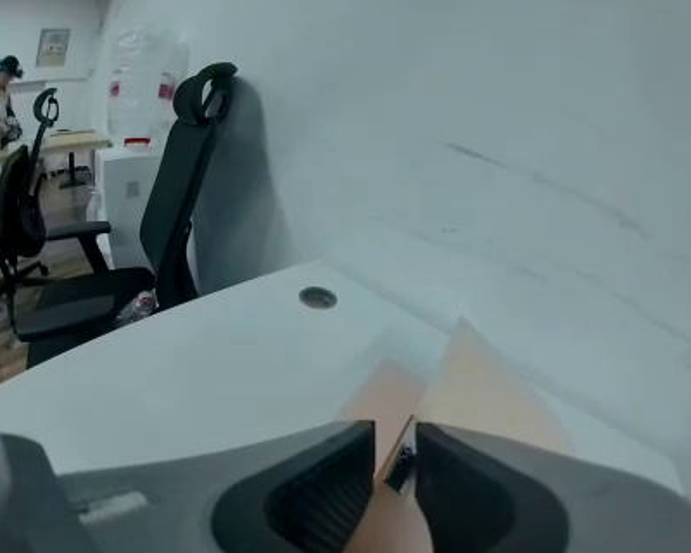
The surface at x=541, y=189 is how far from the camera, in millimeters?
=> 307 mm or so.
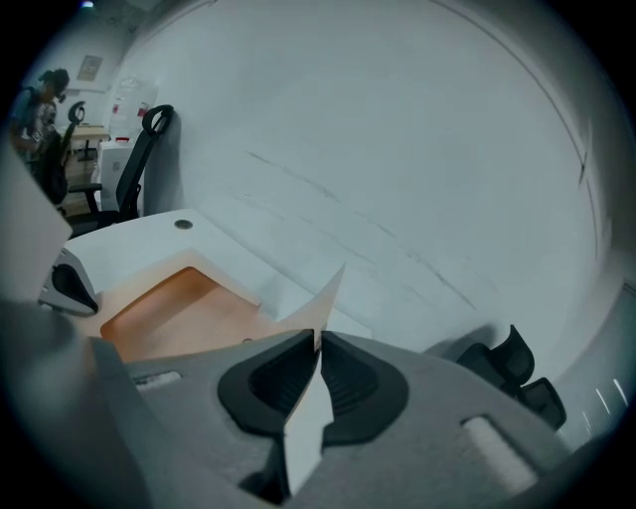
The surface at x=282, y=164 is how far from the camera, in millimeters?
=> 410 mm or so.
